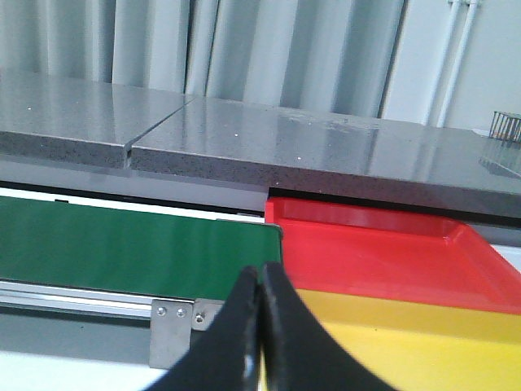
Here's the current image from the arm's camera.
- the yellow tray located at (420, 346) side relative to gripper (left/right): Right.
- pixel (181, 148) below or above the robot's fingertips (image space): Above.
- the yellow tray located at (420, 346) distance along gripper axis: 225 millimeters.
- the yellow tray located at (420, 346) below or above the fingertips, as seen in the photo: Below.
